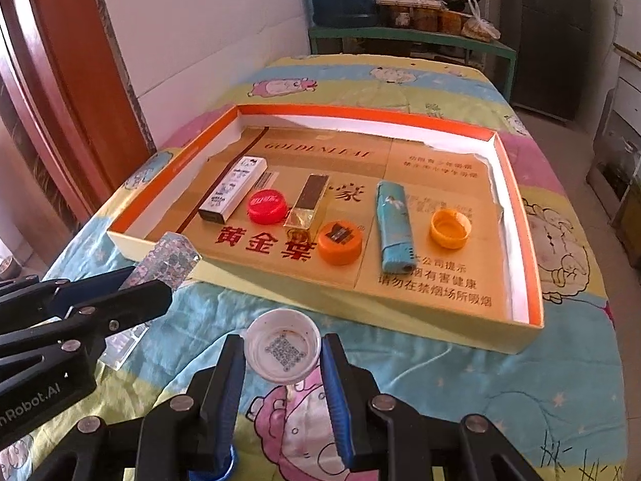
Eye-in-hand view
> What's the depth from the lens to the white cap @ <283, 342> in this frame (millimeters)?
~116 millimeters.
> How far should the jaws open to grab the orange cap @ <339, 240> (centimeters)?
~3.0 centimeters.
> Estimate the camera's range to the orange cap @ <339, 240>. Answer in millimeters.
~201 millimeters.
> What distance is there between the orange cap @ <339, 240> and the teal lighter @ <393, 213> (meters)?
~0.046 meters.
